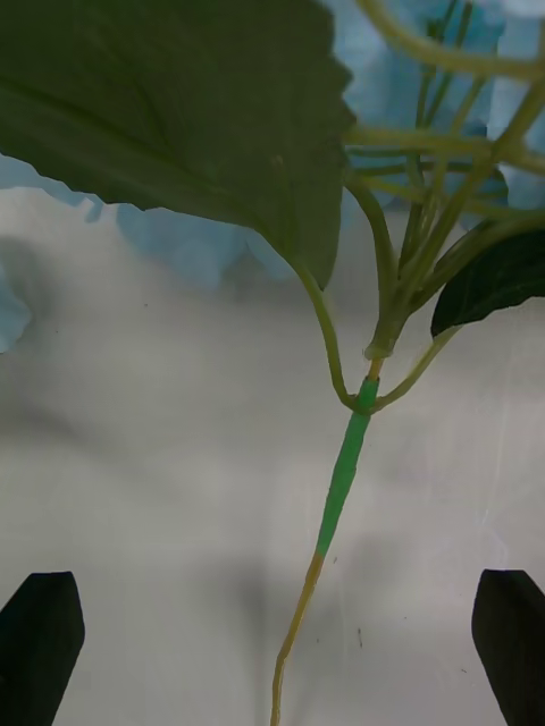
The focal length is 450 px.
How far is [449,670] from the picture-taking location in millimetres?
142

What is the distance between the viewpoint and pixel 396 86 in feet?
0.358

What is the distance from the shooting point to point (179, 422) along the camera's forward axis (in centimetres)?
14.4

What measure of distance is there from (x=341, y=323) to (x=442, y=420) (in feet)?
0.132

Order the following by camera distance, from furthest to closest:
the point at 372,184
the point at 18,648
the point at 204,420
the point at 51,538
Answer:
the point at 51,538, the point at 204,420, the point at 372,184, the point at 18,648

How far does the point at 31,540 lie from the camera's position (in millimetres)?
164

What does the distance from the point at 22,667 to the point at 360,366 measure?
0.102 metres

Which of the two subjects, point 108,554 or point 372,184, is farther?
point 108,554

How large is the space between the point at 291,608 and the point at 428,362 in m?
0.094

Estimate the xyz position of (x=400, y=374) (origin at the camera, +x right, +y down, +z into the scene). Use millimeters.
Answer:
(38, 3, 128)

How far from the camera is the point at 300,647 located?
5.95 inches

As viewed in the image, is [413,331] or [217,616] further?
[217,616]

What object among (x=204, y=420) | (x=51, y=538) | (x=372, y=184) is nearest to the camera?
(x=372, y=184)

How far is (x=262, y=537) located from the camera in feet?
0.479

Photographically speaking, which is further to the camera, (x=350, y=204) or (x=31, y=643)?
(x=350, y=204)

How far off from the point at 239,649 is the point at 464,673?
0.245 ft

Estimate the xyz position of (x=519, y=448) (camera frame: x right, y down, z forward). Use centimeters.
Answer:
(7.2, 2.4, 12.5)

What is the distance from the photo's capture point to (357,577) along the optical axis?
0.467 ft

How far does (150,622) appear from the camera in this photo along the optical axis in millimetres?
161

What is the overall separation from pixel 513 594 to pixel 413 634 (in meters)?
0.068

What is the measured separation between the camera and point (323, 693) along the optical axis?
6.02 inches

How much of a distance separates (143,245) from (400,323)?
7.9 centimetres

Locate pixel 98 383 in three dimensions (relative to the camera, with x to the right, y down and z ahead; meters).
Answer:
(-0.055, 0.006, 0.147)
